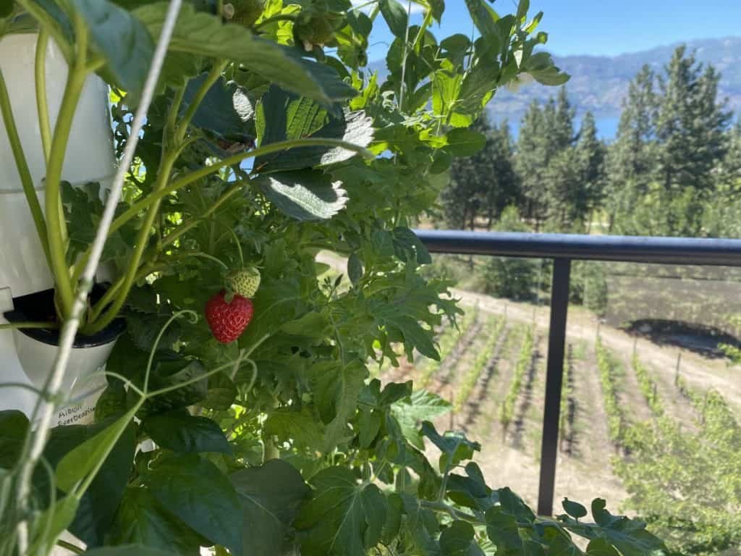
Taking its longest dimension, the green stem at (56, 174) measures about 17.1 cm.
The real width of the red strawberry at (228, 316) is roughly 3.1 cm.
